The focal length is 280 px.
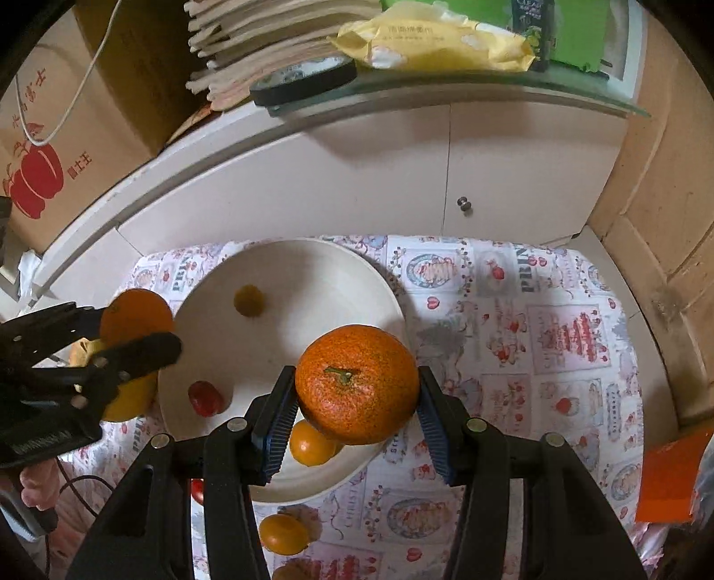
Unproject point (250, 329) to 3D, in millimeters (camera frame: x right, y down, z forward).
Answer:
(-84, 23, 204)

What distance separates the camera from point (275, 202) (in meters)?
0.297

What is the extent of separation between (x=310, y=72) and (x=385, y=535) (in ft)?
1.217

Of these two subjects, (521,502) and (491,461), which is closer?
(491,461)

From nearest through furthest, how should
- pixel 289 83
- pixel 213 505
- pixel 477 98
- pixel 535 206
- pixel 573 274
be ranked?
pixel 213 505 < pixel 289 83 < pixel 573 274 < pixel 477 98 < pixel 535 206

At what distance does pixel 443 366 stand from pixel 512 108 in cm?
31.7

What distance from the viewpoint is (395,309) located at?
0.554ft

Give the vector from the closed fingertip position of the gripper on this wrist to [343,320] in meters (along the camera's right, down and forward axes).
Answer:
(-0.010, -0.023, 0.063)

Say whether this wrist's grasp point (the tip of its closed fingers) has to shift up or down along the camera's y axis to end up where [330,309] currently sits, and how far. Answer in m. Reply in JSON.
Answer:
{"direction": "up", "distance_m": 0.030}

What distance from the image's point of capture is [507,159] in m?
0.306

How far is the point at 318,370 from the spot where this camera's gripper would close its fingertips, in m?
0.035

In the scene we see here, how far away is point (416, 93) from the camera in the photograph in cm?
21.5

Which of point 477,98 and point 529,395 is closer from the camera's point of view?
point 529,395

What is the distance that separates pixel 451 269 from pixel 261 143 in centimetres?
22.1

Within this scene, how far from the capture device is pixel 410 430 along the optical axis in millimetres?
152

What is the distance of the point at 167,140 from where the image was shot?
0.703 feet

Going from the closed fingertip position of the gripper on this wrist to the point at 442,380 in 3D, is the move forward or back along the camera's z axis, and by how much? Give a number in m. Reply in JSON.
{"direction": "forward", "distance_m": 0.034}

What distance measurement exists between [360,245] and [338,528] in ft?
0.699

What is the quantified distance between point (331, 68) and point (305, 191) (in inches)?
6.23

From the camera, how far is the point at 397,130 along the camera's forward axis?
0.829ft

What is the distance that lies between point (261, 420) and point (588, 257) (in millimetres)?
823

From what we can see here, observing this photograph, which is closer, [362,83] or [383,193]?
[362,83]

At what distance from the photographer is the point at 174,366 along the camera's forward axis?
18.7 cm

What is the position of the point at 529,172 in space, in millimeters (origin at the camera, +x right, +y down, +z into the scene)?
(270, -200, 330)

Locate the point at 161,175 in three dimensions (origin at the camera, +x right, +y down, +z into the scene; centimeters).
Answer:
(-20.7, -13.4, 21.3)

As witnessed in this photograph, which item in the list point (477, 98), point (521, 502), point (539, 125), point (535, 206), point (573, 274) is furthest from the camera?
point (535, 206)

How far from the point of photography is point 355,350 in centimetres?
10.0
